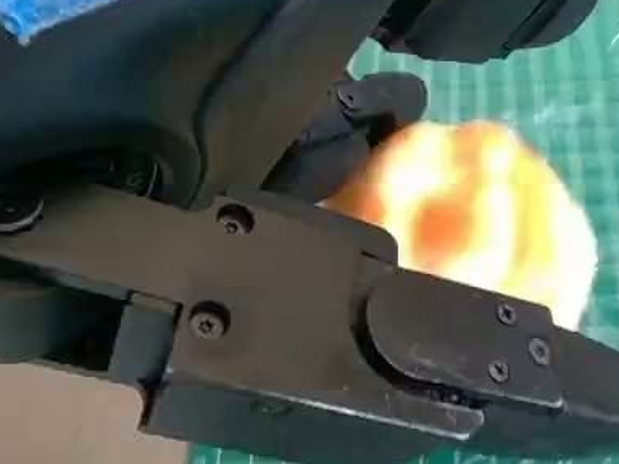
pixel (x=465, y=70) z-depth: 221 mm
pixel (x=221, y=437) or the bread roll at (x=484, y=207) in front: pixel (x=221, y=437)
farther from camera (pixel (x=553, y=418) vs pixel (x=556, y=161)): pixel (x=556, y=161)
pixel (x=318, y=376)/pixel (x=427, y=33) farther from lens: pixel (x=427, y=33)
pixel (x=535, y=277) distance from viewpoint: 135 mm
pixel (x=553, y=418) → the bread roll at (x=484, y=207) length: 67 mm
